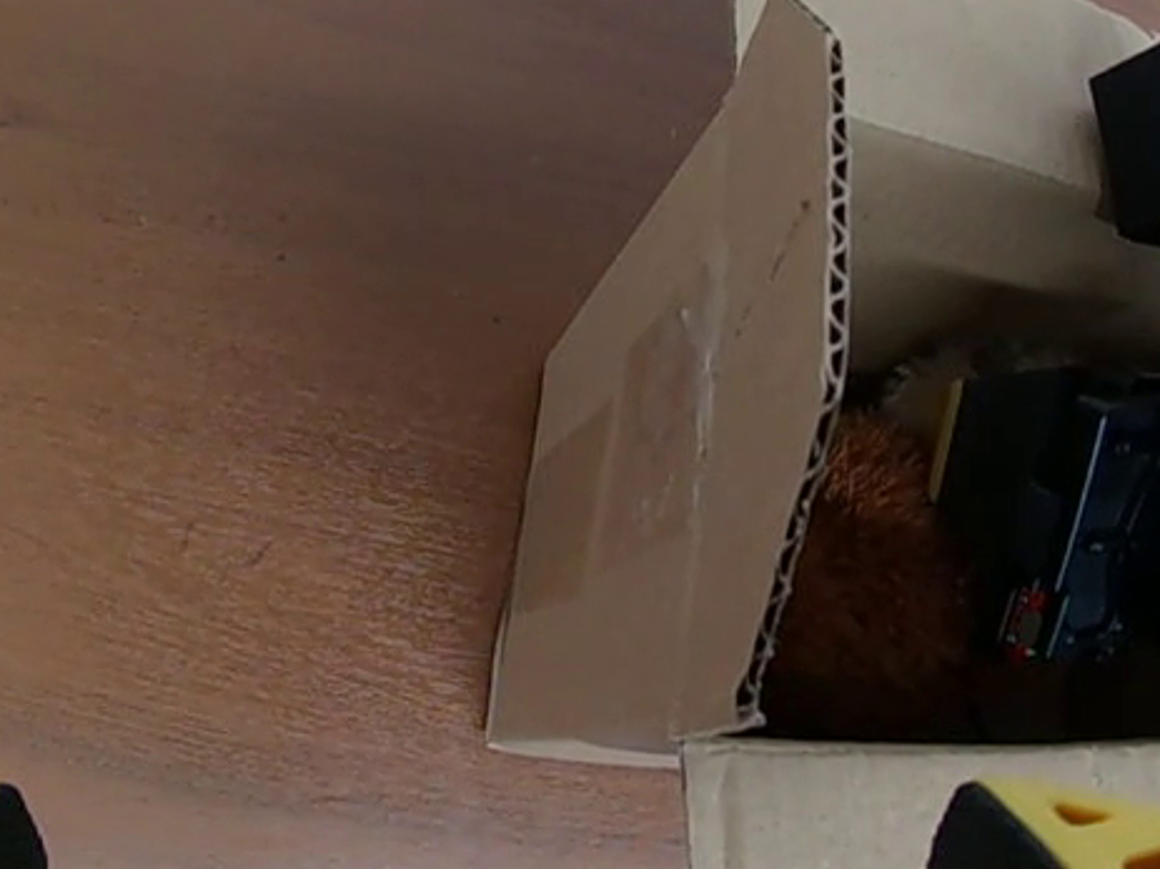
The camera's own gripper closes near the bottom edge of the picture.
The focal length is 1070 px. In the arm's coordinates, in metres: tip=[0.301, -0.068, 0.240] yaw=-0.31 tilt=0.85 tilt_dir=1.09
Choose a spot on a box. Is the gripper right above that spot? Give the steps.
Box: pixel (893, 174)
Where the gripper would land: (351, 733)
Offset right in the picture: about 0.109 m
Offset up in the picture: about 0.125 m
Picture right, in the arm's axes = (cos(yaw), sin(yaw)) = (cos(-0.31), sin(-0.31)) = (0.952, -0.305)
Picture up, in the arm's axes = (-sin(yaw), cos(yaw)) = (0.305, 0.952)
Move = offset right * picture right + offset up * picture up = 0.109 * (0.952, -0.305) + 0.125 * (0.305, 0.952) = (0.142, 0.086) m
Goal = tip + move = (0.301, -0.068) + (0.142, 0.086) = (0.443, 0.018) m
Length of the move = sqrt(0.142^2 + 0.086^2) = 0.166 m
Lined up (within 0.02 m)? 0.166 >= 0.02, so no
